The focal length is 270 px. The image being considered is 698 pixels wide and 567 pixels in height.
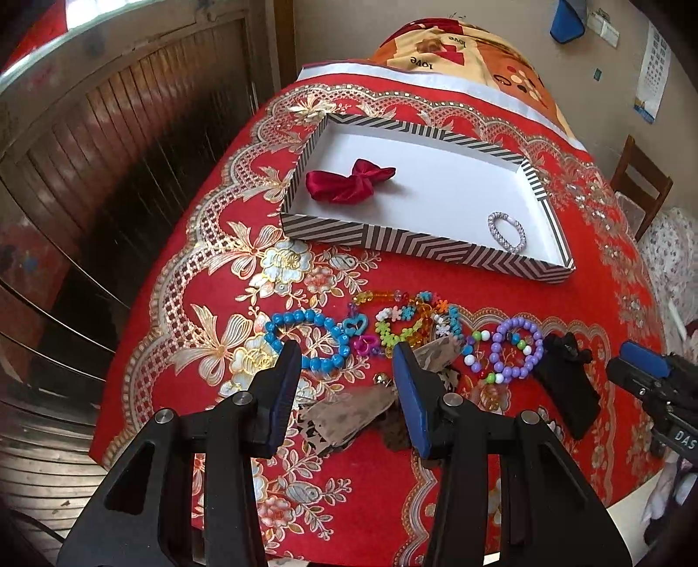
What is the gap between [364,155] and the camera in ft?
1.120

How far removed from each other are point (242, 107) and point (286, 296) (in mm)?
599

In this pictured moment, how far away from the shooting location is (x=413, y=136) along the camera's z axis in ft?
1.161

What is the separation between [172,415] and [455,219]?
1.026 feet

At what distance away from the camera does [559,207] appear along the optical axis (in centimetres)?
33.1

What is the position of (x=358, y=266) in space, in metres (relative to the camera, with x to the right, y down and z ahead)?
(0.012, -0.019, 0.255)

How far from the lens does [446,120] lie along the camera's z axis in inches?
15.61

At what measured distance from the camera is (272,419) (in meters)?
0.072

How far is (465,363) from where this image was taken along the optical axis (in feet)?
0.689

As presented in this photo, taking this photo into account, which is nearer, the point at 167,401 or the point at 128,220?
the point at 167,401

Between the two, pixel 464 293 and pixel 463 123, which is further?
pixel 463 123

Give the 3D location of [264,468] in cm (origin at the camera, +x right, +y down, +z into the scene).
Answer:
(-6.2, 14.1, 16.6)

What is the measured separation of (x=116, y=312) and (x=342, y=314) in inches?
13.49

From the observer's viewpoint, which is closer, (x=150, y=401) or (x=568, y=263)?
(x=150, y=401)

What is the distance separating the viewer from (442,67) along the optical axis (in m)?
0.414

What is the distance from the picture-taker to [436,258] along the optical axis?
25.6cm

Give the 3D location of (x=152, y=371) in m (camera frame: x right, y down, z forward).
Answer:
(-0.181, 0.080, 0.195)

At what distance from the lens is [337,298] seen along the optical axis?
0.239 meters

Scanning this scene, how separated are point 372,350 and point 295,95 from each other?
484mm

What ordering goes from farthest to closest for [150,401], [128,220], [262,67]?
[262,67] > [128,220] > [150,401]

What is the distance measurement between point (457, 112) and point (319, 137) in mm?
282

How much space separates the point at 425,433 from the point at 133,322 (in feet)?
0.942

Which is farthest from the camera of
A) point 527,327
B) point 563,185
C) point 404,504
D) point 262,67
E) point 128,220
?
point 262,67
